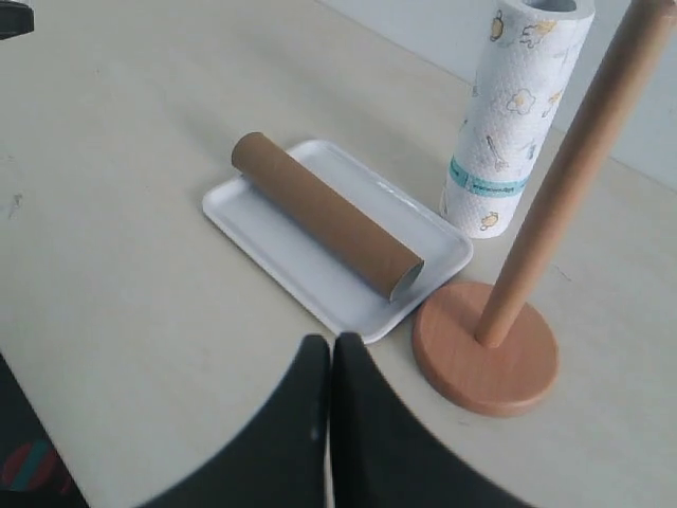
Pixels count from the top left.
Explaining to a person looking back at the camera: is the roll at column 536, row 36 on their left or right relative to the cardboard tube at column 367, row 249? left
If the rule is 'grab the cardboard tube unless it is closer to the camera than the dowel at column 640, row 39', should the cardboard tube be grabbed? yes
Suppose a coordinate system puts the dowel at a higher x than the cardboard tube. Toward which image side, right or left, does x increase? right
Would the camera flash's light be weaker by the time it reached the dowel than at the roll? no
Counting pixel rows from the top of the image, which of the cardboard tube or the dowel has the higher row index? the cardboard tube
